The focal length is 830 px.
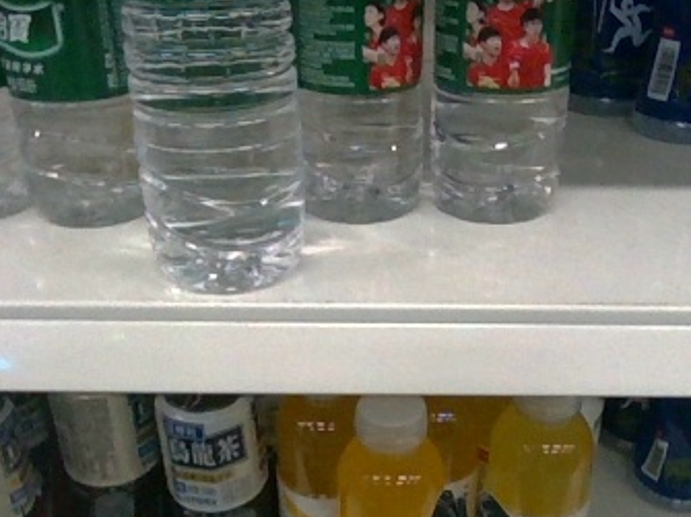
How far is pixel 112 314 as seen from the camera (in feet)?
1.087

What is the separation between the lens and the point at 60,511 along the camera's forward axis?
0.563 m

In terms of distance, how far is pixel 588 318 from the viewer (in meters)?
0.321

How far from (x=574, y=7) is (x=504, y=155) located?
0.069m

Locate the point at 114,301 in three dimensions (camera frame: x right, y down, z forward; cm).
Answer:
(-9.1, 1.8, 33.2)

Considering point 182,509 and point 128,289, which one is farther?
point 182,509

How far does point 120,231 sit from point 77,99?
0.205 ft

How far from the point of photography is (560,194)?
1.405 ft

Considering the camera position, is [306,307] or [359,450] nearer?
[306,307]

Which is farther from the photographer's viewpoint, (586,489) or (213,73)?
(586,489)

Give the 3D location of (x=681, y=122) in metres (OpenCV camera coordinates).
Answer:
(0.204, -0.082, 0.500)

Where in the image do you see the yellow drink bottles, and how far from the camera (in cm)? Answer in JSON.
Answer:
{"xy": [390, 513], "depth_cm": 44.7}

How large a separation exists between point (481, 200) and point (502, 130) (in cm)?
3.6

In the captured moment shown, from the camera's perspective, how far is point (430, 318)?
1.054 feet

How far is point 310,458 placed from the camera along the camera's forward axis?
0.499 m

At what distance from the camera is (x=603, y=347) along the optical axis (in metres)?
0.316

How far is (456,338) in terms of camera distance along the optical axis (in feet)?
1.042

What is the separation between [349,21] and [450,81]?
0.173ft
